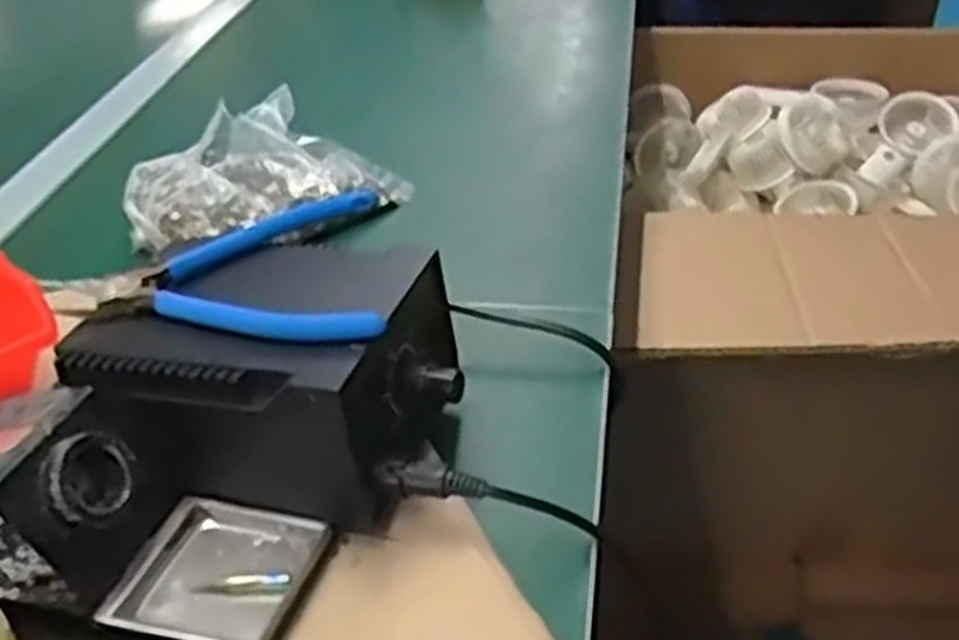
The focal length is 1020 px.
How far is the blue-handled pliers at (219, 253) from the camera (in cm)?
46.6
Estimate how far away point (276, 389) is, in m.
0.427
